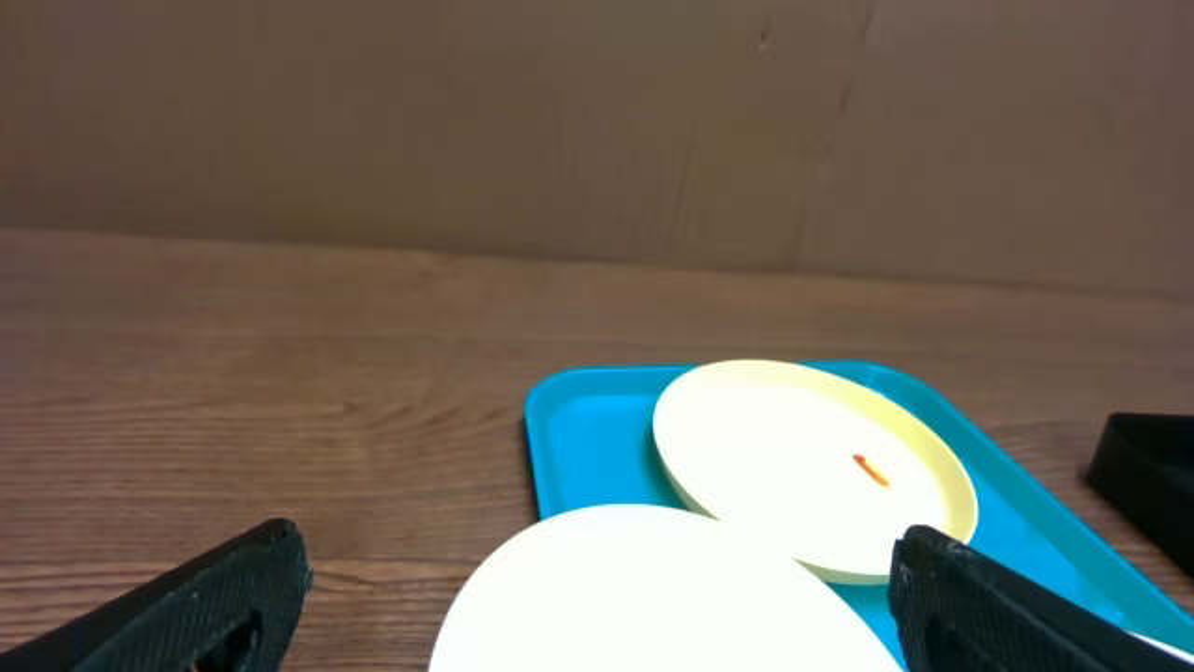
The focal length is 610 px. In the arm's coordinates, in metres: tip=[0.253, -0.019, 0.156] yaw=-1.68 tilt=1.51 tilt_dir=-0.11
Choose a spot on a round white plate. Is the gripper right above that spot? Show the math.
Round white plate: at (627, 588)
Spot straight below the gripper: below the picture
Gap right in the picture ≈ 0.033 m
Gap up in the picture ≈ 0.111 m
Picture right, in the arm's axes = (cos(yaw), sin(yaw)) = (cos(-1.68), sin(-1.68)) = (-0.109, -0.994)
Picture up, in the arm's axes = (-sin(yaw), cos(yaw)) = (0.994, -0.109)
Move = gap right × picture right + gap up × picture up = 0.033 × (-0.109, -0.994) + 0.111 × (0.994, -0.109) = (0.107, -0.045) m
Target = tip + move = (0.253, -0.019) + (0.107, -0.045) = (0.360, -0.064) m
Length of the move = √(0.107² + (-0.045)²) = 0.116 m
Lined up (within 0.02 m)? 0.116 ≥ 0.02, so no
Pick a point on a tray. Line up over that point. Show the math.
Tray: at (594, 458)
Spot straight below the gripper: below the picture
Gap right in the picture ≈ 0.018 m
Gap up in the picture ≈ 0.210 m
Picture right, in the arm's axes = (cos(yaw), sin(yaw)) = (cos(-1.68), sin(-1.68)) = (-0.109, -0.994)
Picture up, in the arm's axes = (-sin(yaw), cos(yaw)) = (0.994, -0.109)
Move = gap right × picture right + gap up × picture up = 0.018 × (-0.109, -0.994) + 0.210 × (0.994, -0.109) = (0.207, -0.041) m
Target = tip + move = (0.253, -0.019) + (0.207, -0.041) = (0.460, -0.060) m
Length of the move = √(0.207² + (-0.041)²) = 0.211 m
Lined up before moving (within 0.02 m)? 0.211 ≥ 0.02, so no
